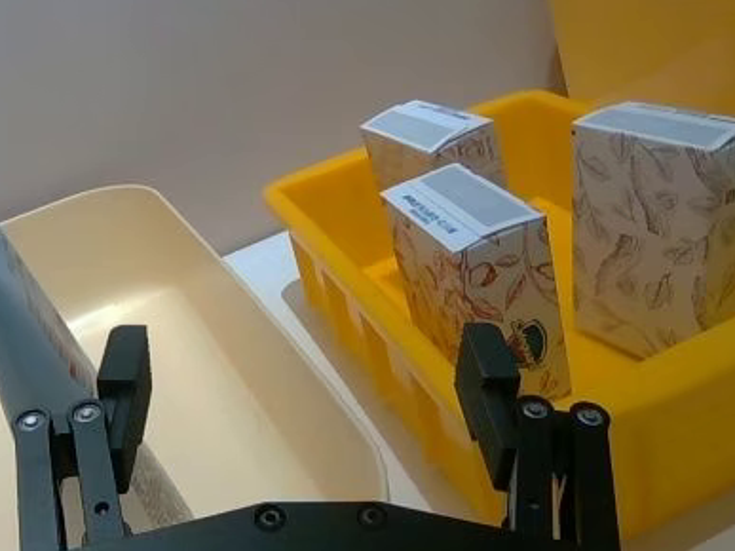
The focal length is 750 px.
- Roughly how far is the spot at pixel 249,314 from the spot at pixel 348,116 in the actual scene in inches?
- Around 9.6 inches.
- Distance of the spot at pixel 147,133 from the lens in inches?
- Around 17.9 inches.
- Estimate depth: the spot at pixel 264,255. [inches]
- Around 19.7 inches.
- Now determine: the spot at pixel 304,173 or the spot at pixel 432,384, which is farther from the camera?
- The spot at pixel 304,173.
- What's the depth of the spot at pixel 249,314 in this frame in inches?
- Around 12.2 inches.
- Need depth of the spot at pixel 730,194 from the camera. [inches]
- Around 11.1 inches.
